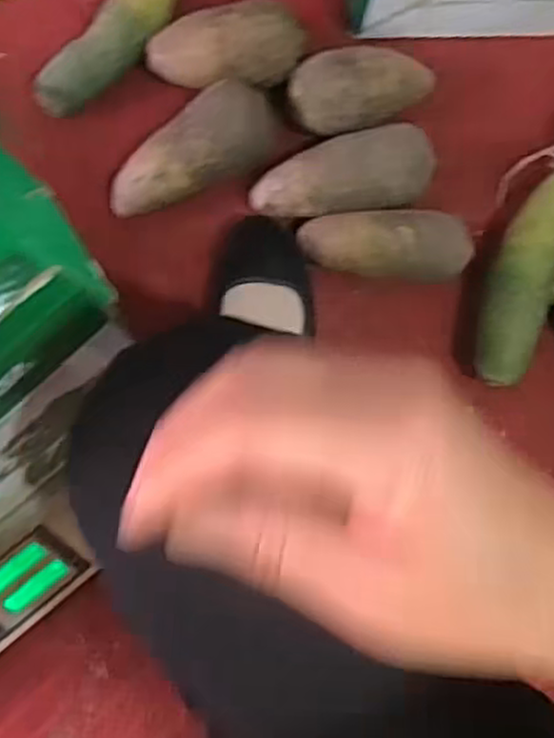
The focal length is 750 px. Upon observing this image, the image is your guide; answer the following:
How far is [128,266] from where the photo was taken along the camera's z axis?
2.468ft

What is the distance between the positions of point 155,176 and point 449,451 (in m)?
0.56

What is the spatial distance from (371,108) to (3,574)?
1.753 ft

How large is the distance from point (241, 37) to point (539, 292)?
14.27 inches

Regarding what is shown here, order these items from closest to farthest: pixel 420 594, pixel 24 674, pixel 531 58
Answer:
pixel 420 594
pixel 24 674
pixel 531 58

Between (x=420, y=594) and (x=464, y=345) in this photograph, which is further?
(x=464, y=345)

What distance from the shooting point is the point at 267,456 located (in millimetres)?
177

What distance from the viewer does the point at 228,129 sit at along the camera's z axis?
0.68m

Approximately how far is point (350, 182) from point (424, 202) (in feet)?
0.36

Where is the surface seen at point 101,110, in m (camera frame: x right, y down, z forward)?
(-0.172, -0.253, 0.724)

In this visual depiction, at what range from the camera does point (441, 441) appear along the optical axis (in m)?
0.18

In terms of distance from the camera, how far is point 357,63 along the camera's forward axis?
0.69m

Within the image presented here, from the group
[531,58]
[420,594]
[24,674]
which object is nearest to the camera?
[420,594]

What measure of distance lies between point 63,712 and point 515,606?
60.6 centimetres

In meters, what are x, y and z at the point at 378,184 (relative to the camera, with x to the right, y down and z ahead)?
(0.092, -0.168, 0.685)

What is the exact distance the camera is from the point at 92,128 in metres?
0.72

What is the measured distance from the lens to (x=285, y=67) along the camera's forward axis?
2.318ft

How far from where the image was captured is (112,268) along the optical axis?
2.453 feet

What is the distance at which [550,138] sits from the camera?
29.36 inches

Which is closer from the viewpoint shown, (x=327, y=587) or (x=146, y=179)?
(x=327, y=587)

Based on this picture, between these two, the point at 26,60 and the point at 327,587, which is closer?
the point at 327,587

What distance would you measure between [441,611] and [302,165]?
560 millimetres

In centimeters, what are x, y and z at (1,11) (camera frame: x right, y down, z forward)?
(-28.0, -36.3, 74.8)
